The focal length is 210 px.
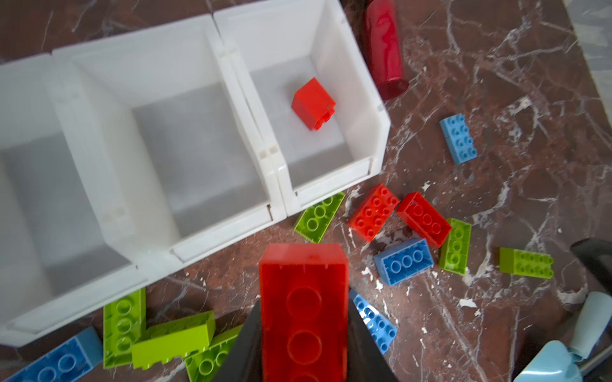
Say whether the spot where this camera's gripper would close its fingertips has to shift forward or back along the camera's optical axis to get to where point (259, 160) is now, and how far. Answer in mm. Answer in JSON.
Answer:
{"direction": "forward", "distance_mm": 86}

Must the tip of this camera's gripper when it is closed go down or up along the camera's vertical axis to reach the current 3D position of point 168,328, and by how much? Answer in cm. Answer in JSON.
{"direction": "down", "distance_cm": 7.6}

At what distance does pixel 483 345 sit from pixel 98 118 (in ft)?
1.607

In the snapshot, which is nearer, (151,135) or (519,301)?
(151,135)

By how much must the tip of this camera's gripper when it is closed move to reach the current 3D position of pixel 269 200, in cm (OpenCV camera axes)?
(-3.3, -4.1, 11.6)

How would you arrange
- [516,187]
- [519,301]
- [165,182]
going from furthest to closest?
[516,187] > [519,301] > [165,182]

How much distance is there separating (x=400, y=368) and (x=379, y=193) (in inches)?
8.06

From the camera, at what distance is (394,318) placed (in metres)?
0.270

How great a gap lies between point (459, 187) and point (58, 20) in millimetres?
526

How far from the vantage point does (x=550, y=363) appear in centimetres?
28.4

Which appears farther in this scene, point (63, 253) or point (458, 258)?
point (458, 258)

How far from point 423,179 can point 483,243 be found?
4.95 inches

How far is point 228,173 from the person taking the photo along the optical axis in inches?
9.69

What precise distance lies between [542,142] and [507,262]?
0.203m

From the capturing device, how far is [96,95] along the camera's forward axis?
0.178 metres

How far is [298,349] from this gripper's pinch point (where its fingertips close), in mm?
19

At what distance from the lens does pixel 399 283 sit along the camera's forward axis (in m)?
0.277

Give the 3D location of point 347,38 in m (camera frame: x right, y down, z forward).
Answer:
(0.042, -0.139, 0.209)

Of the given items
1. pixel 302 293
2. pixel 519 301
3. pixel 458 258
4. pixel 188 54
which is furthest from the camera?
pixel 519 301

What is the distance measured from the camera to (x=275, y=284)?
7.4 cm

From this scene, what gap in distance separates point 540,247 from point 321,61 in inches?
16.27

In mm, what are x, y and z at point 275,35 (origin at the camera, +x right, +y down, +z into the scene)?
(-31, -153, 225)

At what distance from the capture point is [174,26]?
0.180m

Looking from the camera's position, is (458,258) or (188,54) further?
(458,258)

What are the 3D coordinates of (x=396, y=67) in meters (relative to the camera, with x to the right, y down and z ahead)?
(0.108, -0.135, 0.252)

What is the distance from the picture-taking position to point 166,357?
0.195 meters

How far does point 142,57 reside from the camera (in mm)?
185
